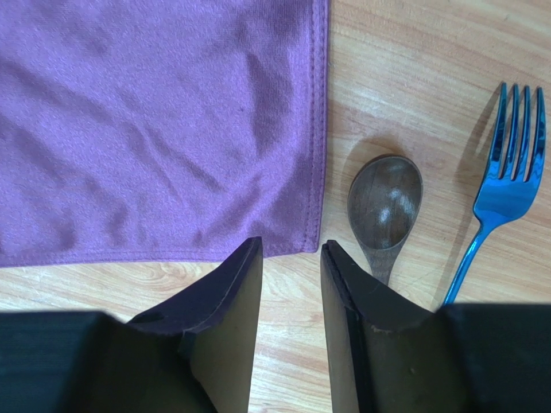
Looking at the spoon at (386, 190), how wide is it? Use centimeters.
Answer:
about 3.1 centimeters
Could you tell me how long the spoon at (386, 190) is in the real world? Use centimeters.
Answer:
about 4.7 centimeters
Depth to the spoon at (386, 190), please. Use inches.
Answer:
about 6.2 inches
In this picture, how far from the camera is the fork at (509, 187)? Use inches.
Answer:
about 6.0 inches
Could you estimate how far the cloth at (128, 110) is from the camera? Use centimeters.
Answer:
about 16.0 centimeters
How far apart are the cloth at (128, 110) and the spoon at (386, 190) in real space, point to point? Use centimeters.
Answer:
about 11.7 centimeters
